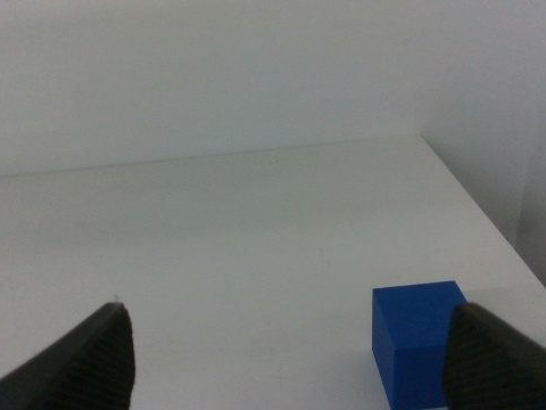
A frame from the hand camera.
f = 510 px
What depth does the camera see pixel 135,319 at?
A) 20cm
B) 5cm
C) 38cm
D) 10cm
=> C
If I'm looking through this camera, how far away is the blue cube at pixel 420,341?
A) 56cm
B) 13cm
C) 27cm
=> C
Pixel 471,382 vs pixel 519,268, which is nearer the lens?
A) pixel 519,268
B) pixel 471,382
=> B
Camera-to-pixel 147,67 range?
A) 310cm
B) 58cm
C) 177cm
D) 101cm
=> B
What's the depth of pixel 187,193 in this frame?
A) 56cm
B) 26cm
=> A
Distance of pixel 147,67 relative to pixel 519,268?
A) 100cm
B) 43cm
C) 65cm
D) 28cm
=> B
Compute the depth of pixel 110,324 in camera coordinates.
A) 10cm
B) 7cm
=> A
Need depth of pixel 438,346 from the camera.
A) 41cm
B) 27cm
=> B
